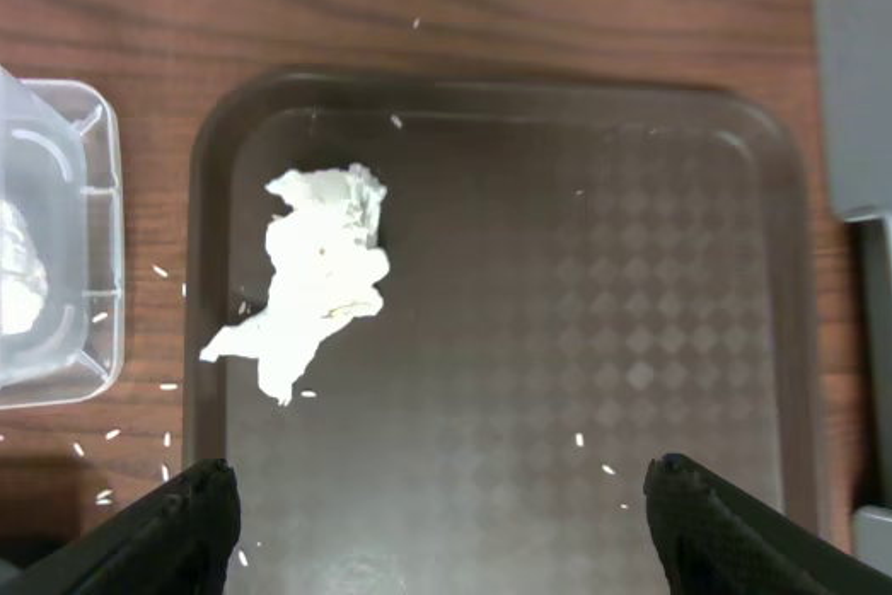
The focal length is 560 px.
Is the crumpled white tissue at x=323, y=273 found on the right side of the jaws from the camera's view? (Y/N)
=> N
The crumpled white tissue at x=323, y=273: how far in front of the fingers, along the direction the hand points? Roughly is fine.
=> 135 millimeters
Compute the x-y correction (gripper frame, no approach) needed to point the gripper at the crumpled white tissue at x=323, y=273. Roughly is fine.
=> left 47 millimeters, then down 22 millimeters
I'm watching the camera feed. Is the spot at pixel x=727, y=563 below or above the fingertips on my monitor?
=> below
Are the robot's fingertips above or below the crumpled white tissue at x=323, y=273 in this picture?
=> below
